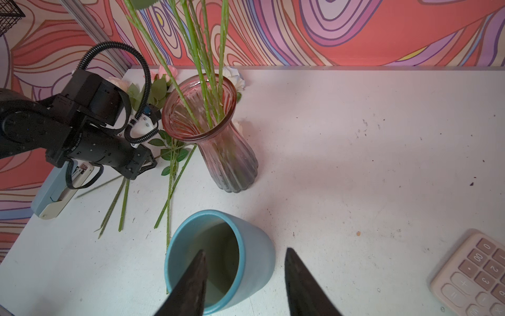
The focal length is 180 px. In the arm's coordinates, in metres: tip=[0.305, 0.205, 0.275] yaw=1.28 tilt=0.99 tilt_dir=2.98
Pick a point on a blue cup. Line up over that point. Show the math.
Blue cup: pixel (241, 239)
Going straight down, the gripper lands at: (272, 262)
Offset right in the picture ≈ -0.013 m
Offset up in the picture ≈ 0.014 m
Picture right, in the arm's axes = (cos(yaw), sin(yaw)) = (cos(1.28), sin(1.28)) = (0.287, 0.958)
Picture up, in the arm's axes = (-sin(yaw), cos(yaw)) = (-0.958, 0.287)
Move = offset right × picture right + offset up × picture up = -0.013 × (0.287, 0.958) + 0.014 × (-0.958, 0.287) = (-0.017, -0.008) m
Target = tip + move = (0.305, 0.205) + (-0.017, -0.008) = (0.288, 0.197) m
Distance to move = √((-0.017)² + (-0.008)²) = 0.019 m
Lined up before the move (within 0.02 m)? 0.019 < 0.02, so yes
